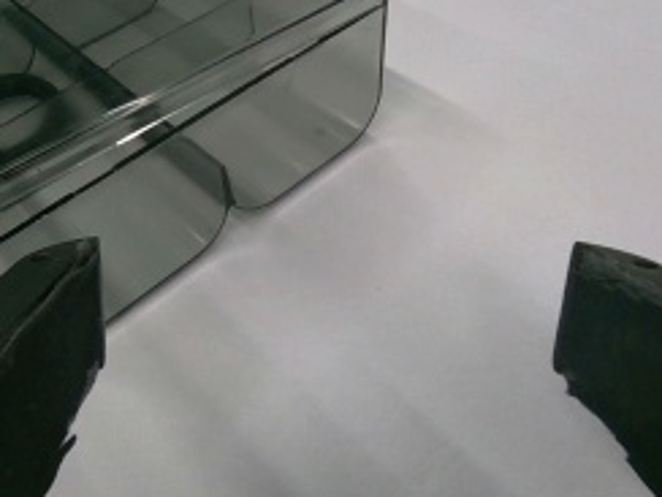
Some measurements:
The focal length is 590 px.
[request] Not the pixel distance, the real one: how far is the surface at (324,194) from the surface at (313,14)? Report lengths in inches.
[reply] 2.0 inches
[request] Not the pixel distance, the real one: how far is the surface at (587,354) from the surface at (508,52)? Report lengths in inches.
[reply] 5.9 inches
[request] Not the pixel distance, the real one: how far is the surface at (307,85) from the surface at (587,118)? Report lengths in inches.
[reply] 3.8 inches
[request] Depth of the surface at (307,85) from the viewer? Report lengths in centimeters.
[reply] 15.1 centimeters
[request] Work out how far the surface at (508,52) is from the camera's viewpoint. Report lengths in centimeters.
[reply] 21.4 centimeters
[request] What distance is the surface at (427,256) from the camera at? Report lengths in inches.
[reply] 6.3 inches
